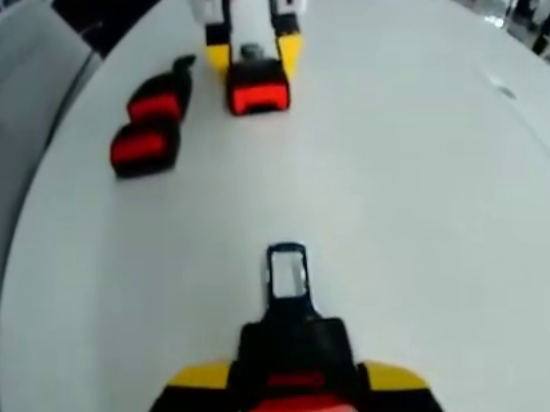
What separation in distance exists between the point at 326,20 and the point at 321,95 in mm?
270

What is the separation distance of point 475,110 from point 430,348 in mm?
280

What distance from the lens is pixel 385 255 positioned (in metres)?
0.156

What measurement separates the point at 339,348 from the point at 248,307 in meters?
0.054

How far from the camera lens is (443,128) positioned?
9.02 inches

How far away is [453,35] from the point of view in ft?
1.450

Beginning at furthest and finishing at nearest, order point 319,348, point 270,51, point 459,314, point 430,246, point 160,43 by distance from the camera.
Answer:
point 160,43
point 270,51
point 430,246
point 459,314
point 319,348

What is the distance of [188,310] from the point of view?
0.141 m

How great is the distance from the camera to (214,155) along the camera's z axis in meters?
0.208

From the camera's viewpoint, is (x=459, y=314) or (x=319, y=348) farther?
(x=459, y=314)

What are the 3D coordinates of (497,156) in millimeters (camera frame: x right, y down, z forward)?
(215, -57, 211)

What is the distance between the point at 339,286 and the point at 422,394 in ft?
0.270

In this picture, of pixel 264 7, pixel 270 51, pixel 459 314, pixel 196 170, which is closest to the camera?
pixel 459 314

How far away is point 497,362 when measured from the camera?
111 mm

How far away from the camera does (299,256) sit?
0.517ft

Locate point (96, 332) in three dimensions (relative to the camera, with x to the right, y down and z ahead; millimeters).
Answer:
(-108, 71, 132)

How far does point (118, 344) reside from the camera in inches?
5.05

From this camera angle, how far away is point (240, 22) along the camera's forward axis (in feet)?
1.339

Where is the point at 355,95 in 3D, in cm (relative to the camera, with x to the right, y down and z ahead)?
(7.7, -11.0, 25.4)

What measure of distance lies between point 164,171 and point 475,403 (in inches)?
10.21

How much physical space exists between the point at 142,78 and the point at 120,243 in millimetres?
243

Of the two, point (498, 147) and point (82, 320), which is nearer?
point (82, 320)

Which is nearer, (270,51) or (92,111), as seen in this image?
(92,111)
